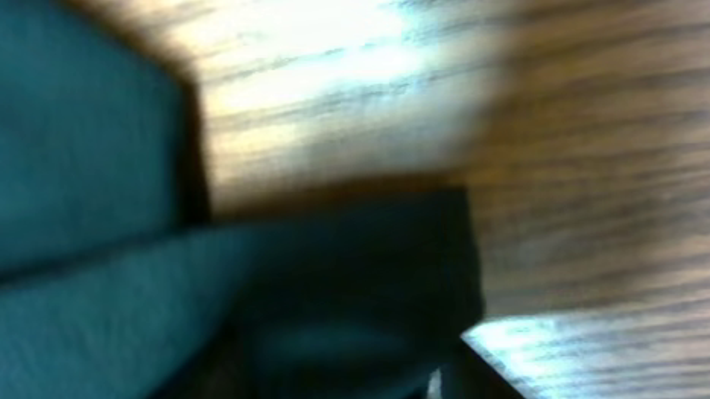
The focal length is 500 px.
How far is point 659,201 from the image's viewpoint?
8.6cm

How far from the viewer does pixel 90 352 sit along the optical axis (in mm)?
109

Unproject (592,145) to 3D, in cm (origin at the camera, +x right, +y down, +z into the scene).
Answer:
(4.0, -0.9, 8.5)

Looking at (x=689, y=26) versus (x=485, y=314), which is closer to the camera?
(x=689, y=26)

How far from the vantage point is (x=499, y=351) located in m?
0.106

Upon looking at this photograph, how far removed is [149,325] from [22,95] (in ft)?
0.176

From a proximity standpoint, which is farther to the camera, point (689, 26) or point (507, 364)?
point (507, 364)

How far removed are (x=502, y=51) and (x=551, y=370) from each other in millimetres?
67

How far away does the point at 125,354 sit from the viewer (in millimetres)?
108

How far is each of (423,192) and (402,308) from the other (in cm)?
2.4

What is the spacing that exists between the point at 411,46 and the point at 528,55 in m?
0.019

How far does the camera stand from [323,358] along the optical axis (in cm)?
10.2

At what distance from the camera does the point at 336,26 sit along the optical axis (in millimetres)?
85

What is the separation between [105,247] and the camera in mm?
103

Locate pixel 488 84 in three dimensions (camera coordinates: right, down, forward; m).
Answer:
(0.023, -0.020, 0.084)

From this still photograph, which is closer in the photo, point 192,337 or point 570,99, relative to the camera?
point 570,99

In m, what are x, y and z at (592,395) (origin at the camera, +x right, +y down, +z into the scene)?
(0.049, 0.040, 0.106)

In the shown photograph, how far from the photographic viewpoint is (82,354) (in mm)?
110

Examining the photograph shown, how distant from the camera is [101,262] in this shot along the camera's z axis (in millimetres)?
104

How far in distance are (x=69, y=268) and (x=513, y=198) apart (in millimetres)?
94

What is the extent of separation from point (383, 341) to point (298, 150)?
0.042 meters
